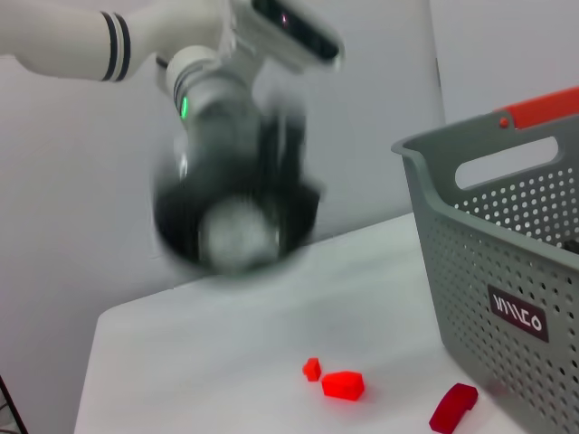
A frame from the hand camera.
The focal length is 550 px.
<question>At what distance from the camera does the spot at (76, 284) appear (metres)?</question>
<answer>0.856 metres</answer>
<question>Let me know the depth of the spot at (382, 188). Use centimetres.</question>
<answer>91.1 centimetres</answer>
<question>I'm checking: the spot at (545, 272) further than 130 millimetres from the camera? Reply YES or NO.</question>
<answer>YES</answer>
